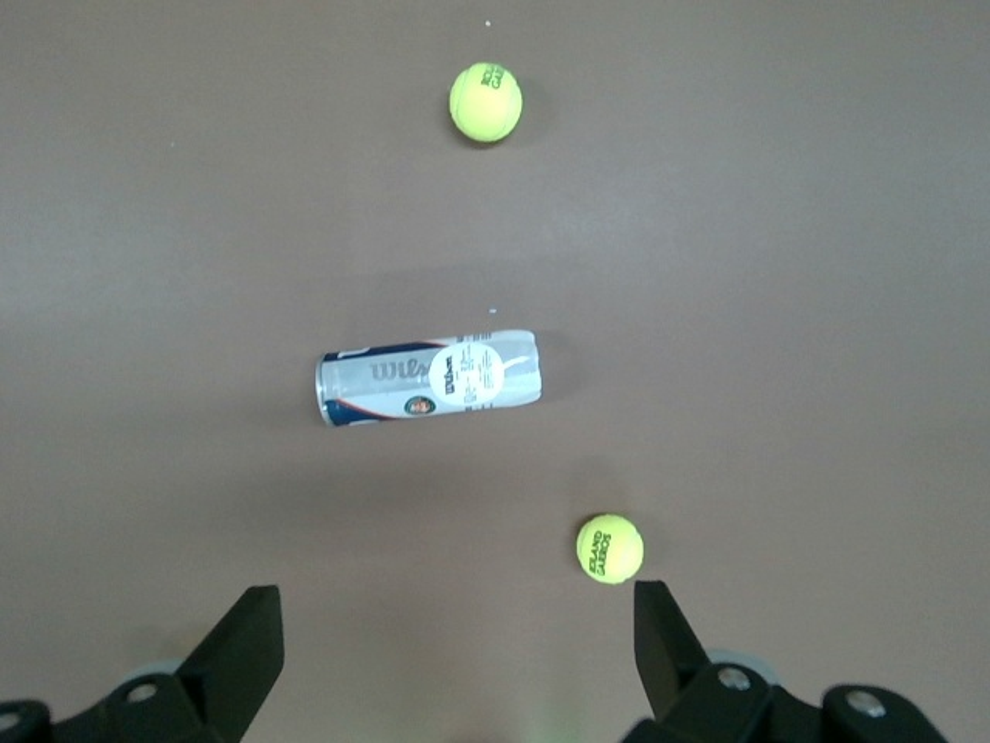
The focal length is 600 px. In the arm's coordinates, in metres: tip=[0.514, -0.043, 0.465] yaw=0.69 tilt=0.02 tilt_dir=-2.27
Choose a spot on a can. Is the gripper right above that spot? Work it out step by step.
Can: at (486, 370)
Going straight down, the gripper lands at: (491, 386)
Error right in the image ~ -0.004 m
Error up in the image ~ 0.015 m
Image right, in the arm's axes = (cos(yaw), sin(yaw)) = (cos(0.69), sin(0.69)) = (0.771, 0.637)
Image up, in the arm's axes = (-sin(yaw), cos(yaw)) = (-0.637, 0.771)
Move = error right * image right + error up * image up = -0.004 * (0.771, 0.637) + 0.015 * (-0.637, 0.771) = (-0.013, 0.009) m
New position = tip + move = (0.514, -0.043) + (-0.013, 0.009) = (0.501, -0.034) m
Length of the move = sqrt((-0.013)**2 + 0.009**2) = 0.016 m
Lined up (within 0.02 m)? 0.016 < 0.02, so yes
